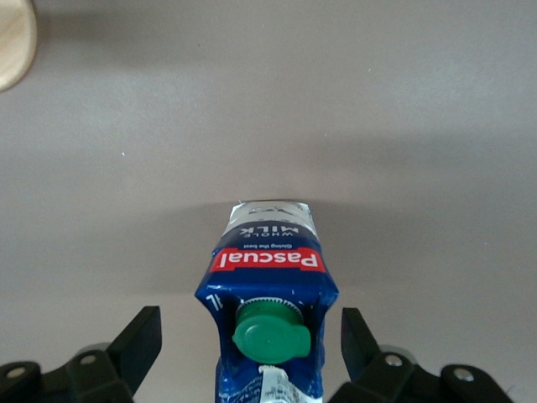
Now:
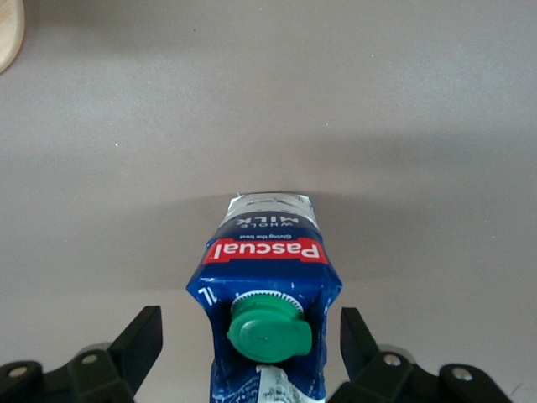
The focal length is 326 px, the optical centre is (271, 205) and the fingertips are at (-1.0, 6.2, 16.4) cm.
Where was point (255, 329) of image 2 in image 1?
[258, 333]
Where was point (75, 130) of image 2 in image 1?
[83, 140]
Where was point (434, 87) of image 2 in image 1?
[428, 101]
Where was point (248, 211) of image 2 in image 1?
[251, 220]
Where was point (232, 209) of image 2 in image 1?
[235, 217]
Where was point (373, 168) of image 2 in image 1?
[371, 176]
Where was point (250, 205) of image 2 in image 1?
[252, 214]
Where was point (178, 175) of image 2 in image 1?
[182, 183]
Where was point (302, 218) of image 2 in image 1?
[302, 228]
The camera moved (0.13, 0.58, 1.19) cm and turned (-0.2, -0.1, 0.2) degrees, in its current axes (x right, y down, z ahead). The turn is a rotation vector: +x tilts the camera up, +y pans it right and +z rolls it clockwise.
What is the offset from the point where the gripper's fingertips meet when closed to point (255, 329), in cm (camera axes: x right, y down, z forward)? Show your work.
Match in image 1: (258, 333)
Lens distortion: small
Corrected for the turn = (258, 333) rotated by (0.2, 0.1, -0.2) degrees = (259, 332)
Disparity in x = 259 - 255 = 4 px, too small to triangulate
Depth by eye ~ 12.8 cm
Right of the camera = (x - centre x) * depth / focal length = (255 - 271) * 12.8 / 326 = -0.6 cm
Down from the camera = (y - centre y) * depth / focal length = (329 - 205) * 12.8 / 326 = 4.9 cm
Offset = (right, down, depth) - fingertips = (-0.6, 4.9, 12.8) - (-1.0, 6.2, 16.4) = (0.4, -1.3, -3.6) cm
Would closing now pinch that exact spot? maybe
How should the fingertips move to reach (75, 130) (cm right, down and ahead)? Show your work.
Match in image 1: (83, 140)
Lens distortion: small, but the parallax is too slight for a reliable depth
Depth by eye ~ 29.9 cm
Right of the camera ~ -18.2 cm
Down from the camera ~ -6.9 cm
Offset = (right, down, depth) - fingertips = (-18.2, -6.9, 29.9) - (-1.0, 6.2, 16.4) = (-17.2, -13.1, 13.5) cm
Would closing now pinch that exact spot? no
